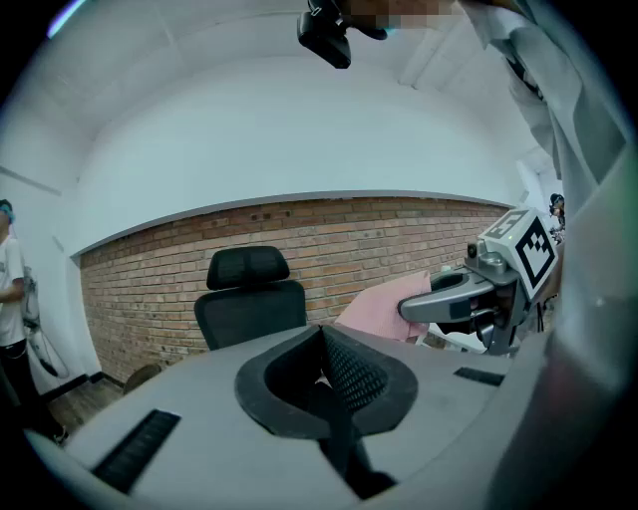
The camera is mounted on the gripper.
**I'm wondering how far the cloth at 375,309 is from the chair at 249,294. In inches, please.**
Just about 26.3 inches.

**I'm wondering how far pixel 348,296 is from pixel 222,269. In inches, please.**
Just about 26.5 inches.

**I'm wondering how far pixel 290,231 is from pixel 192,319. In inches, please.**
Just about 31.5 inches.

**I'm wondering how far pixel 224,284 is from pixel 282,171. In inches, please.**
Just about 23.9 inches.

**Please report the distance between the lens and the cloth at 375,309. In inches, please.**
It's roughly 6.9 inches from the lens.

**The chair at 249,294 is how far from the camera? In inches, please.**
Estimated at 27.0 inches.

